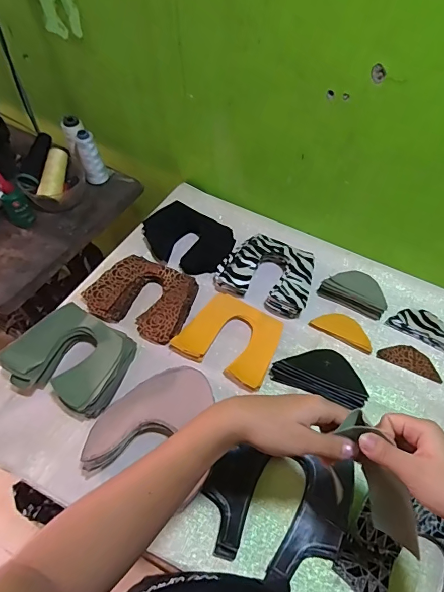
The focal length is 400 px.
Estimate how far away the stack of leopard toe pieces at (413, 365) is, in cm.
67.3
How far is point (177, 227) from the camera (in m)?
0.748
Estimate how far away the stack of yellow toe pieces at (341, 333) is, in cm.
68.7
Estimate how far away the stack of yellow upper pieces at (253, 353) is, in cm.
65.7
